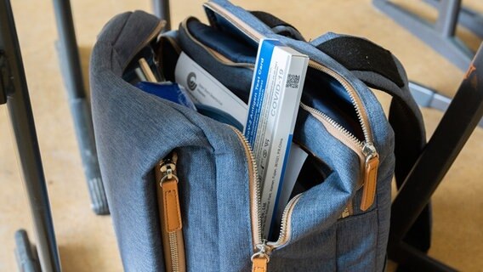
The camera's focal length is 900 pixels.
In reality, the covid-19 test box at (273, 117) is 41 millimetres wide.
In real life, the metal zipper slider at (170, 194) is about 64 millimetres long.
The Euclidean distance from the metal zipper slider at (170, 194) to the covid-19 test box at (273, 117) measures 110 millimetres.
